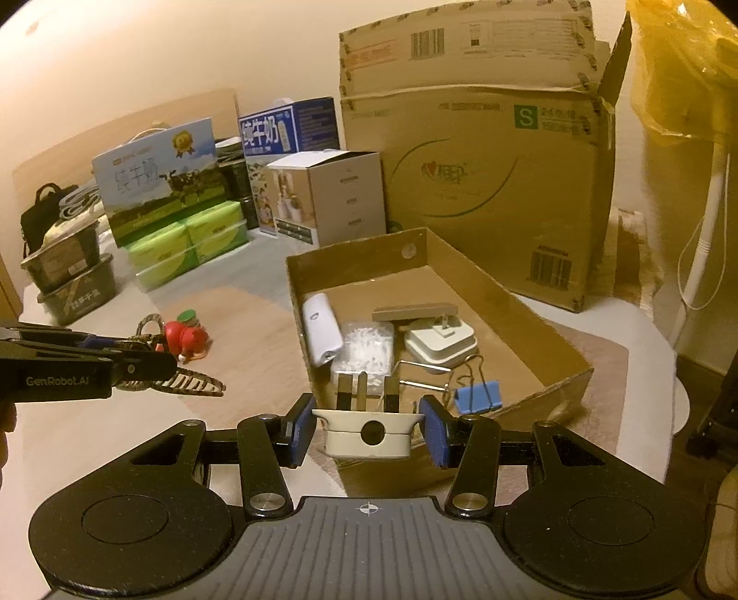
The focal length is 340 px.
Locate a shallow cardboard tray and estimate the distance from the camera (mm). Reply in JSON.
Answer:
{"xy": [479, 294], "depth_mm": 396}

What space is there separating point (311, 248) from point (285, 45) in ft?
4.67

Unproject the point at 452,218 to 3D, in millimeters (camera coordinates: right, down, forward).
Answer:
(119, -141, 461)

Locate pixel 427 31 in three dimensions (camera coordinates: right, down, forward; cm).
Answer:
(7.9, -38.1, 33.3)

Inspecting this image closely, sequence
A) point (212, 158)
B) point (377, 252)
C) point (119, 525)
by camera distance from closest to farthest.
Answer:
point (119, 525), point (377, 252), point (212, 158)

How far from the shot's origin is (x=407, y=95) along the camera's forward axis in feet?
1.32

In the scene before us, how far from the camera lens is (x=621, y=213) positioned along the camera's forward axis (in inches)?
27.35

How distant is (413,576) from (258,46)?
200.4cm

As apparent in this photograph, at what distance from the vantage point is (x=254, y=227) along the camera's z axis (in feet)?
2.62

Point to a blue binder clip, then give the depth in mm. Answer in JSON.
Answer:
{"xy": [478, 396], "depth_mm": 294}

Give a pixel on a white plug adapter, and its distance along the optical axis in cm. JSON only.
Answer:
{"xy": [367, 433], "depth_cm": 12.1}

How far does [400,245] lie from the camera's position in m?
0.50

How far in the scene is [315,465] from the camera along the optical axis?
0.27 m

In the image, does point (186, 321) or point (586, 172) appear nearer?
point (586, 172)

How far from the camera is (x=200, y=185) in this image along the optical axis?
2.122 ft

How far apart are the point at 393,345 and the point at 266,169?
1.142ft

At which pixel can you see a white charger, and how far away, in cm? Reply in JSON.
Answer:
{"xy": [442, 342], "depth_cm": 33.9}

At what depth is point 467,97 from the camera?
347mm

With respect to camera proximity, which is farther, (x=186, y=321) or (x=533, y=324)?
(x=186, y=321)

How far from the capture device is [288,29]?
114.8 cm

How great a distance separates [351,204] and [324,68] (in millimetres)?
1141
